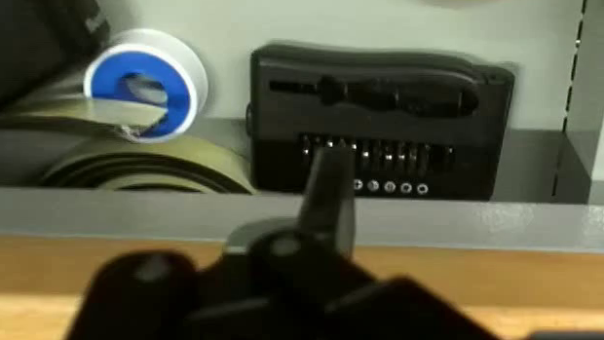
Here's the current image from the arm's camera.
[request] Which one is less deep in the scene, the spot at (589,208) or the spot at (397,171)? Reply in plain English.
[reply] The spot at (589,208) and the spot at (397,171) differ in depth, and the closer of them is the spot at (589,208).
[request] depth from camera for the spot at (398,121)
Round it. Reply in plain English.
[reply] The camera's distance to the spot at (398,121) comes out to 36 cm.
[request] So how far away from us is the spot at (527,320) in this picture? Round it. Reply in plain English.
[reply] The camera sees the spot at (527,320) at a depth of 25 cm.
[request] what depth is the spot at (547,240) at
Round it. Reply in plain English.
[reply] Relative to the camera, the spot at (547,240) sits at a depth of 29 cm.
